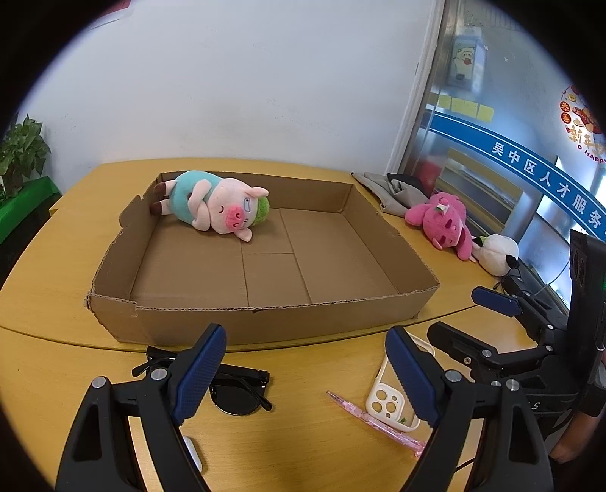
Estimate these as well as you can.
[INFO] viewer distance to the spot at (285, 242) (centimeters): 41.9
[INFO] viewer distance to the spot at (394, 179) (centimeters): 87.4
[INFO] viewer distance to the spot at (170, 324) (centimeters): 19.4
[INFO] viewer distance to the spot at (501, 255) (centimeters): 48.4
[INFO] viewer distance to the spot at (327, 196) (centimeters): 51.7
